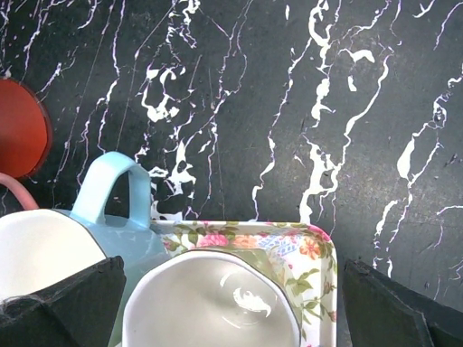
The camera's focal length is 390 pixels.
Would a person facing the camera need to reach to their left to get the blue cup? no
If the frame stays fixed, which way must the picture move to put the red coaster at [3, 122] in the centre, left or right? right
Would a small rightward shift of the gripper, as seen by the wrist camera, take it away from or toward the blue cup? away from
